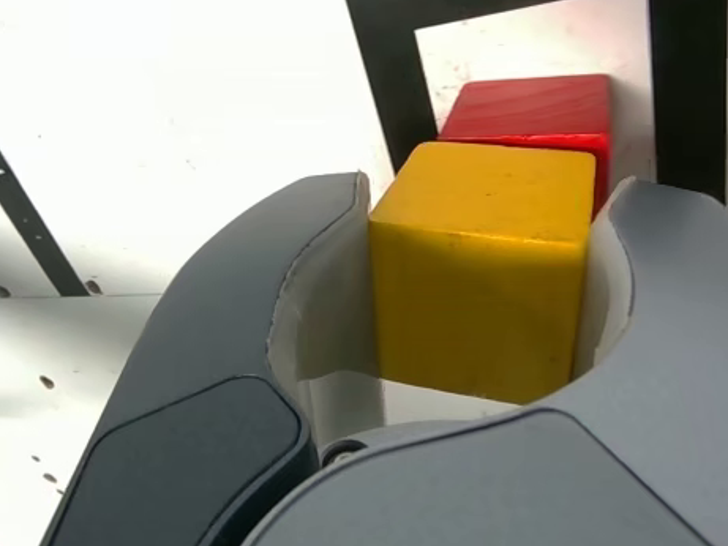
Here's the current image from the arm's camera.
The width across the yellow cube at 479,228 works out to 4 centimetres.
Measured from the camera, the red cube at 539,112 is 15 centimetres away.
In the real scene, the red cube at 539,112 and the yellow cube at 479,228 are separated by 6 centimetres, point to point.
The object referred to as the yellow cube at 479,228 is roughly 5 centimetres long.
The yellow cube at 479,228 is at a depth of 11 centimetres.
